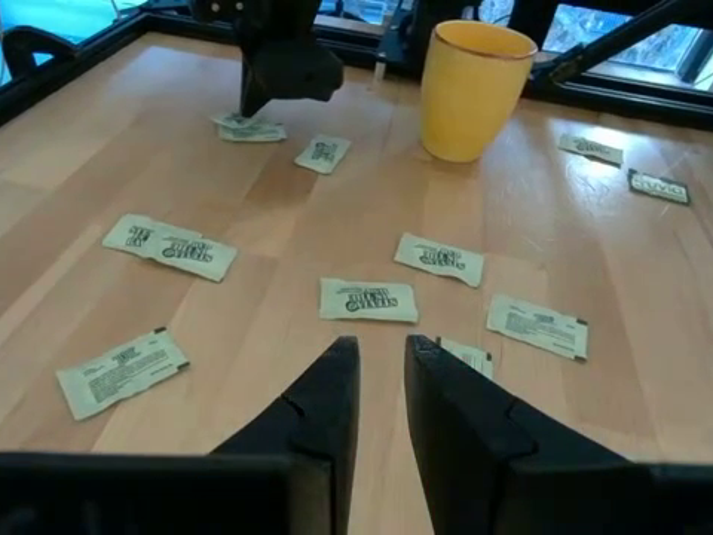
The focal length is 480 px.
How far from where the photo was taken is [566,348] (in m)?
0.313

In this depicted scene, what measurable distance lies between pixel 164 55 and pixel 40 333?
1.398 feet

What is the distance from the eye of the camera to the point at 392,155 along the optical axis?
46.2 centimetres

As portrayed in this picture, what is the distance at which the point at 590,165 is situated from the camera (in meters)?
0.497

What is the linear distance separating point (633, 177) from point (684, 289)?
0.507 ft

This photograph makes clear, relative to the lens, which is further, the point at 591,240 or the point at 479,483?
the point at 591,240

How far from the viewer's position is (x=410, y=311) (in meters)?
0.315

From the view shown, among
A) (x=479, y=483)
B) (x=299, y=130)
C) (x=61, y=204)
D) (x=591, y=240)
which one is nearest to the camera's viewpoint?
(x=479, y=483)

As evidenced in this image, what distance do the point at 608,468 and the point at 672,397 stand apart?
0.311 m

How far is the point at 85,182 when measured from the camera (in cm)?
36.7

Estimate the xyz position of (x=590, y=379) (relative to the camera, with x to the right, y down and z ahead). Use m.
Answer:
(0.140, 0.067, 0.297)

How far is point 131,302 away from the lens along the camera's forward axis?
0.944 ft

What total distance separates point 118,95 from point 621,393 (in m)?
0.510

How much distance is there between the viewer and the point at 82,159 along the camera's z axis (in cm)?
38.8

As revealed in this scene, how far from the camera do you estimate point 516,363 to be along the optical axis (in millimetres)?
298

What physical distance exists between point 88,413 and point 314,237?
0.190 metres

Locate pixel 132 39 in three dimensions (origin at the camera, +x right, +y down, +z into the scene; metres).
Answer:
(-0.282, -0.288, 0.586)

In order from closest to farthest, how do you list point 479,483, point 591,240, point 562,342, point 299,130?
1. point 479,483
2. point 562,342
3. point 591,240
4. point 299,130

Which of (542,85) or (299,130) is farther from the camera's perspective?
(542,85)

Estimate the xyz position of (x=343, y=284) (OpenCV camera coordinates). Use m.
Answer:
(-0.009, 0.012, 0.326)

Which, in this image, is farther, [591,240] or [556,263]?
[591,240]

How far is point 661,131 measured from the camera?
579mm

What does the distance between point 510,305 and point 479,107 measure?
18.3 cm
